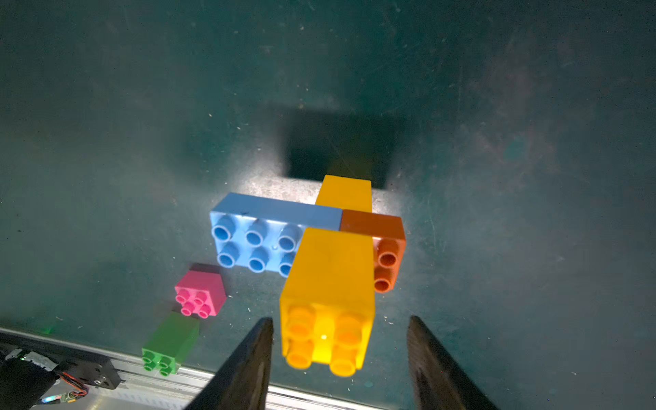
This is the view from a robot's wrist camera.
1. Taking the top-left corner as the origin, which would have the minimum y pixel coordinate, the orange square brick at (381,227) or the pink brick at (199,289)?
the orange square brick
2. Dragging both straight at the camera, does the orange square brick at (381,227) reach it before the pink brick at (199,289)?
yes
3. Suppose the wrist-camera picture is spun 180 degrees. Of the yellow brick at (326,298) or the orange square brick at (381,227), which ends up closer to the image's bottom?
the orange square brick
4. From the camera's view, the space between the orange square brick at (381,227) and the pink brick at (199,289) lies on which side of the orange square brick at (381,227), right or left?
left
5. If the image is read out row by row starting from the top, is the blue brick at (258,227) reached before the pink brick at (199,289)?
yes
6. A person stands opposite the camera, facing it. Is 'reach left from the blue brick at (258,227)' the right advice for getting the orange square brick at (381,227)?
yes
